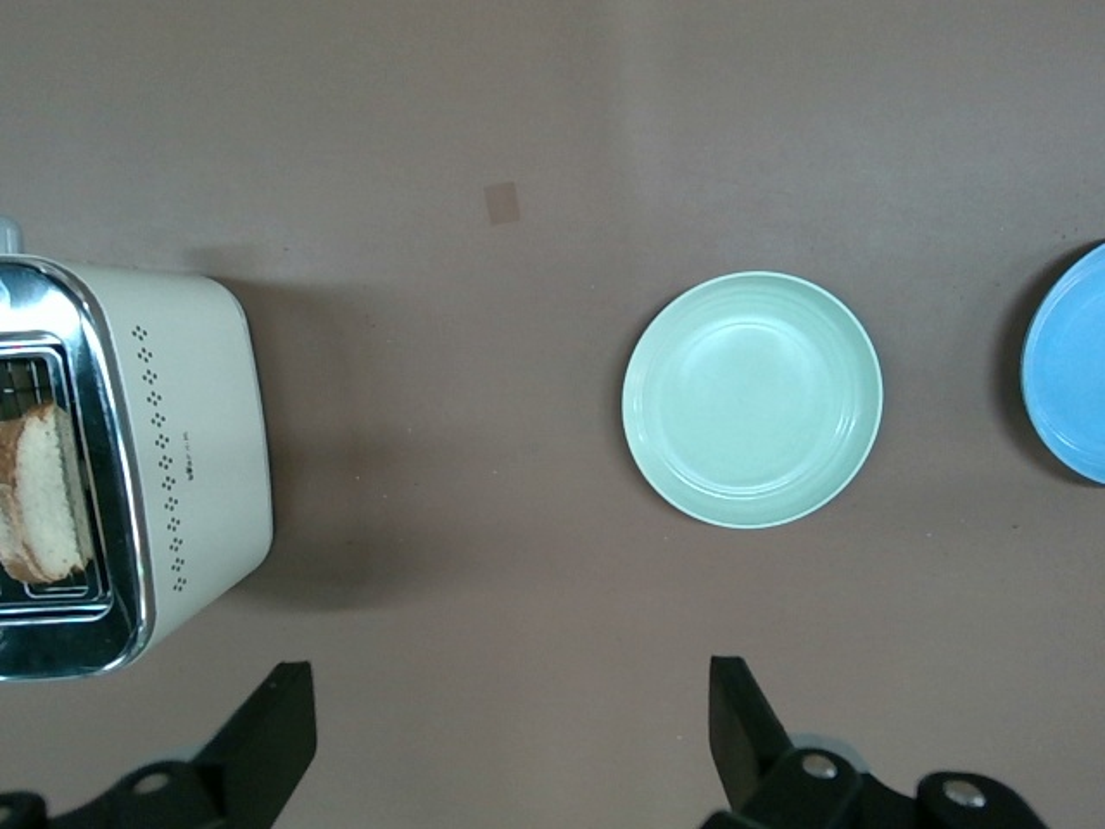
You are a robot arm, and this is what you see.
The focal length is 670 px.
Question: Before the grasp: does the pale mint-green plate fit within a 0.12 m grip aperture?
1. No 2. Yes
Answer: 1.

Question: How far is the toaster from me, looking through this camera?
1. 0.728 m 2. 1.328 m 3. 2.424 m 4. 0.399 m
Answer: 4.

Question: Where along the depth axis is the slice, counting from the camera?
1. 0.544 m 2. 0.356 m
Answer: 2.

